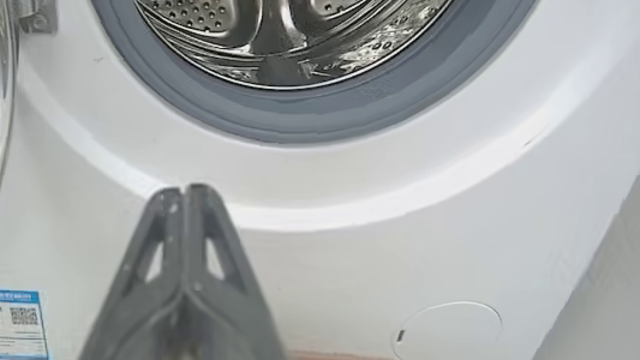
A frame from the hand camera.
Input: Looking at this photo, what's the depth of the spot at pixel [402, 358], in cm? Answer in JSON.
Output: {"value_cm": 68.4}
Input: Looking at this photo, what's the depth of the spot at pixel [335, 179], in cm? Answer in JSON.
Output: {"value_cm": 54.5}
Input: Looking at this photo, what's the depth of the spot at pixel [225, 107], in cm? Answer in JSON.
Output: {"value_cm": 49.2}
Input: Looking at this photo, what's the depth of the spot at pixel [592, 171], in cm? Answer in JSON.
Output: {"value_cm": 56.6}
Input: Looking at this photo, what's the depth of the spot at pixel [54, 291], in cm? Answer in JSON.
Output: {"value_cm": 55.0}
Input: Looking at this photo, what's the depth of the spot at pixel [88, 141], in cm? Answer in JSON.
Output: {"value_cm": 47.5}
